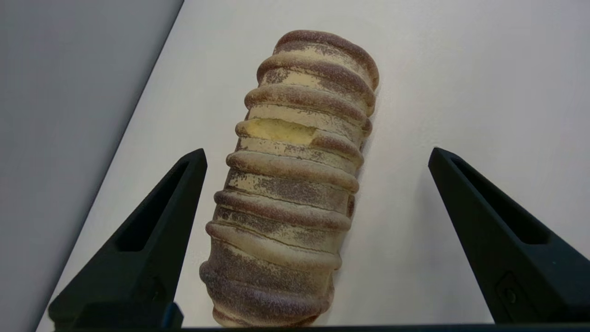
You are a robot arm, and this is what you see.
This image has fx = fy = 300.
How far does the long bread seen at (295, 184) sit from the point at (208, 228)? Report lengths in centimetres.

4.8

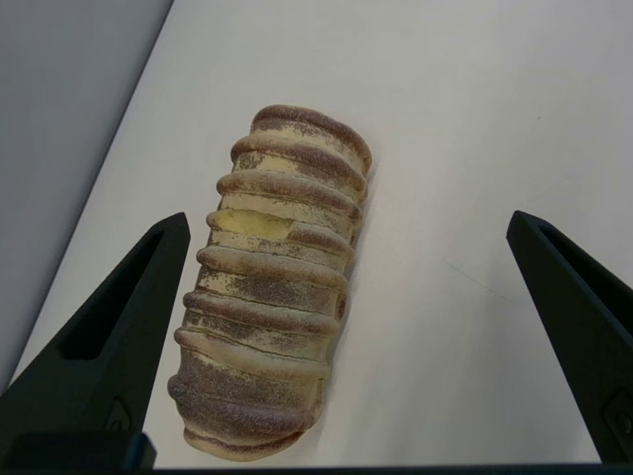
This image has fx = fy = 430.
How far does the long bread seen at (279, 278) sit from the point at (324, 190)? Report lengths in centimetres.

3.9

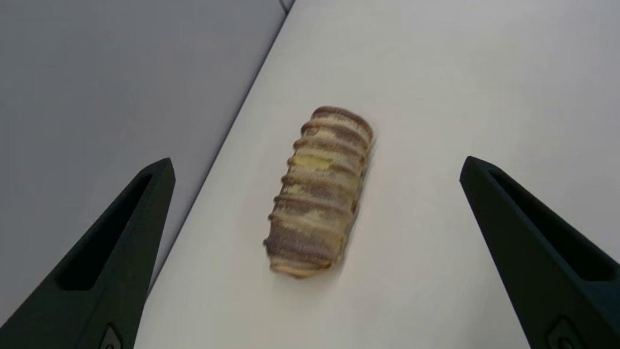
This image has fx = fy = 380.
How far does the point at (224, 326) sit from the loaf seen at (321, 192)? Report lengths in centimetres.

15.7

